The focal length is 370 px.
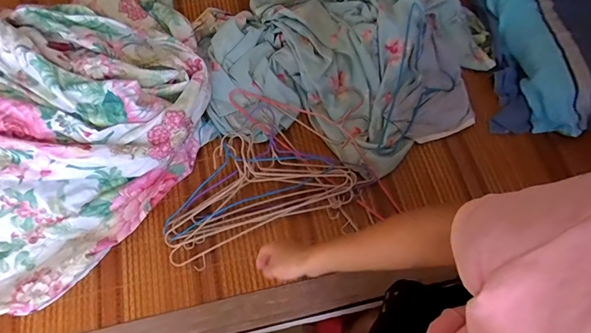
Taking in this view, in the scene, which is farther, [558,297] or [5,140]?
[5,140]

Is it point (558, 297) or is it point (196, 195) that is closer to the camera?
point (558, 297)

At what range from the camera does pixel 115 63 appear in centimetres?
74.4

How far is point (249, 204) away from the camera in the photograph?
80.7 centimetres

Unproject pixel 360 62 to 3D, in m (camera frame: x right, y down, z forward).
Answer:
(0.150, -0.243, 0.847)

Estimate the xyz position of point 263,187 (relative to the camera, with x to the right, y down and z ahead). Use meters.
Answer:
(-0.073, 0.047, 0.828)

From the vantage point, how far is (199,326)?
28.90 inches

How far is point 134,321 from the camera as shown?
732 mm

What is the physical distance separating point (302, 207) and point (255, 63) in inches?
13.83

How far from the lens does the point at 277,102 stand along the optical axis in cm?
86.7

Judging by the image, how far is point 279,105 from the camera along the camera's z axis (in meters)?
0.867

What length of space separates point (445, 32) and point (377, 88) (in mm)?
243

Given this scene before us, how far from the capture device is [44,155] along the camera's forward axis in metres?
0.693

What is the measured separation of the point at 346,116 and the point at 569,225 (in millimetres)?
688

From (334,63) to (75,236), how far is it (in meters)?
0.680

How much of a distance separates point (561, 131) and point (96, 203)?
1017 millimetres

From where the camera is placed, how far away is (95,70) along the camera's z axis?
2.439 feet

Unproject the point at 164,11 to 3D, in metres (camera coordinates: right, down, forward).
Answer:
(-0.338, -0.401, 0.911)

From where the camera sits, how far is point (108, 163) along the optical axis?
728mm

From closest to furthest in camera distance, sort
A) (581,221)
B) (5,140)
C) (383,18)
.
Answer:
(581,221) < (5,140) < (383,18)

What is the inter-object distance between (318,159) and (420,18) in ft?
1.349

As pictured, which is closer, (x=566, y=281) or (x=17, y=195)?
(x=566, y=281)

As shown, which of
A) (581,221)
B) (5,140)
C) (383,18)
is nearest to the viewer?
(581,221)
